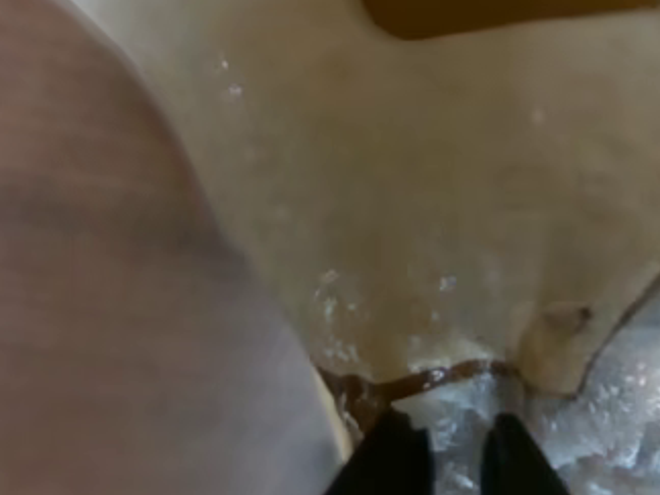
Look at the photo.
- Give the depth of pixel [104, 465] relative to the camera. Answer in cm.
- 14.8 centimeters
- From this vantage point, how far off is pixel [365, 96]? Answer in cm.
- 9.7 centimeters
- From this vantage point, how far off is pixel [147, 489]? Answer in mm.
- 149 millimeters
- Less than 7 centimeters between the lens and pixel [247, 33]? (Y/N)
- N
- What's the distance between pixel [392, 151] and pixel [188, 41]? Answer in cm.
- 3.3 centimeters
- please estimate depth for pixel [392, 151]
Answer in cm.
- 10.0 centimeters
